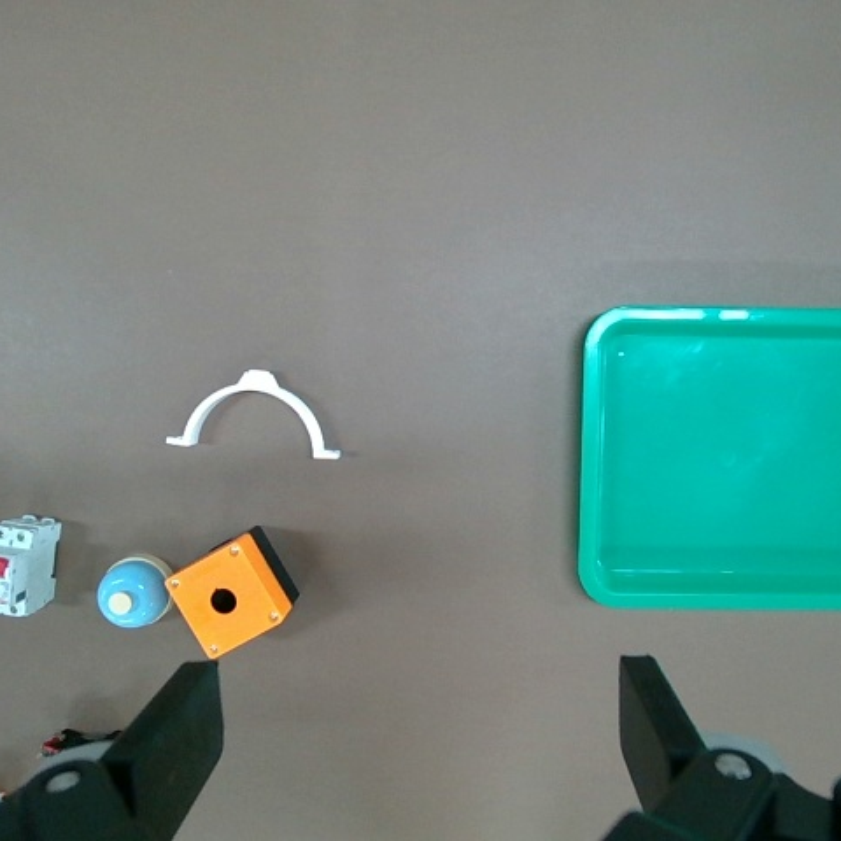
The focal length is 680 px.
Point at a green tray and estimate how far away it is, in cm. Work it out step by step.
Pixel: (773, 451)
Opposite edges: (770, 606), (776, 310)
Apparent size = √((776 − 770)² + (606 − 310)²) = 296 px
True size ≈ 25.9 cm
Depth = focal length × true size / apparent size = 680 × 25.9 / 296 = 59.5 cm
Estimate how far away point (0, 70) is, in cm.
58.3
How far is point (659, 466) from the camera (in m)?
0.613
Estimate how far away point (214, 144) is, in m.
0.588
